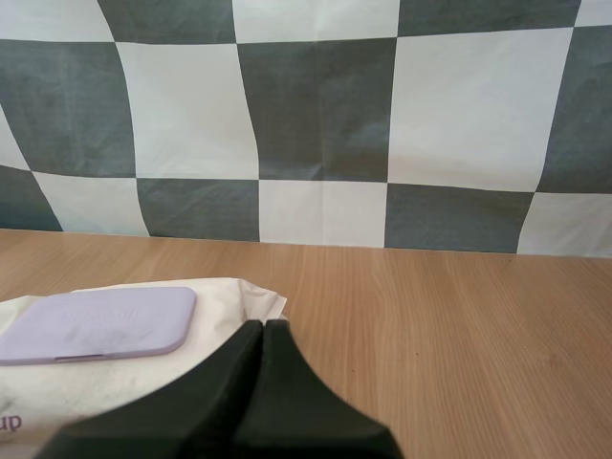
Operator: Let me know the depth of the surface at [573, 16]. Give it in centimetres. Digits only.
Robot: 32.9
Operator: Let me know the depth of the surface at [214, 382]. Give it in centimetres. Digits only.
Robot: 7.1
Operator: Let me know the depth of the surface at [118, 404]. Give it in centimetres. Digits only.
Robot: 19.4
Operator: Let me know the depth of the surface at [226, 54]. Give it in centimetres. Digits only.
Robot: 37.9
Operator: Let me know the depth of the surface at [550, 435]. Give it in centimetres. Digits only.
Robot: 24.1
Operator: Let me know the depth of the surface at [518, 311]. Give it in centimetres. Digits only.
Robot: 35.2
